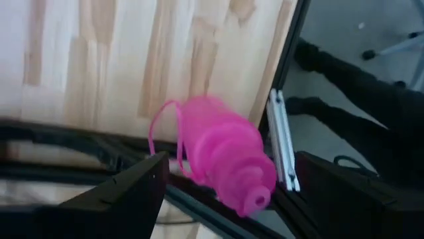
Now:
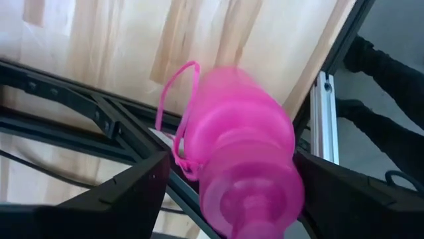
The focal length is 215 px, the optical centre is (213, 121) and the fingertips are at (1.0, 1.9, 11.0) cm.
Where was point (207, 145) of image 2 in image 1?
[206, 159]
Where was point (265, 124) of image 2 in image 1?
[242, 135]
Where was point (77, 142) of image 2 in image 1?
[80, 178]
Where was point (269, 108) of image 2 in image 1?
[242, 125]
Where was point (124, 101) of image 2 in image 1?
[118, 137]
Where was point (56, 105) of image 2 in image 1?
[57, 150]
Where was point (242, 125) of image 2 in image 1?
[226, 139]
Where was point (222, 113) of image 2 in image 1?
[211, 136]
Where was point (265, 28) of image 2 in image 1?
[224, 64]
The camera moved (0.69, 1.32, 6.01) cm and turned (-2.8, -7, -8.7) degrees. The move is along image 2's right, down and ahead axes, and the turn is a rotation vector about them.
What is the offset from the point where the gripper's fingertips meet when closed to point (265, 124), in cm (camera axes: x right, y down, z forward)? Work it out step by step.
Same point in image 1: (242, 135)
Lens distortion: small
With the camera's turn undone = (242, 135) rotated by (2.8, 7, 8.7) degrees = (267, 131)
Parallax in y = 131 - 124 = 7 px, too small to triangulate
Depth by eye: about 12.1 cm
Right of the camera = (x - centre x) * depth / focal length = (265 - 213) * 12.1 / 215 = 2.9 cm
Down from the camera = (y - centre y) * depth / focal length = (124 - 121) * 12.1 / 215 = 0.2 cm
Offset = (right, down, depth) - fingertips = (2.9, 0.2, 12.1) - (1.0, 1.9, 11.0) = (1.9, -1.7, 1.1) cm
Would closing now pinch that exact spot? no
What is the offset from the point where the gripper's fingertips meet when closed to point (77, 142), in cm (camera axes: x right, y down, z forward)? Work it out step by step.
Same point in image 1: (80, 178)
Lens distortion: small
With the camera's turn undone = (80, 178) rotated by (2.8, 7, 8.7) degrees = (109, 146)
Parallax in x = 109 - 77 = 32 px
Pixels from centre = 109 - 213 = -104 px
Depth = (focal length * move right - pixels from centre * move ahead) / parallax = (215 * 0.69 - (-104) * 6.01) / 32 = (148.35 - (-625.04)) / 32 = 773.39 / 32 = 24.2 cm
Right of the camera: about -15.5 cm
Down from the camera: about 2.4 cm
Offset = (right, down, depth) - fingertips = (-15.5, 2.4, 24.2) - (1.0, 1.9, 11.0) = (-16.5, 0.5, 13.2) cm
Would closing now pinch that exact spot? no
